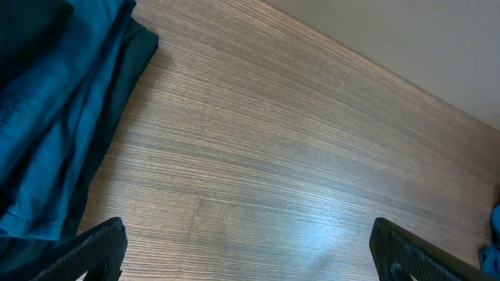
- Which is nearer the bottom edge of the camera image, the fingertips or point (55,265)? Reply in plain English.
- Point (55,265) is nearer the bottom of the camera image than the fingertips.
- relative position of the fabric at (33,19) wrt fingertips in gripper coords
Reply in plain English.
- Using the gripper's own axes, the move from the fingertips to the fabric at (33,19) is 0.137m to the left, 0.072m up and 0.107m forward.
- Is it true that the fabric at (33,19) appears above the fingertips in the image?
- Yes.
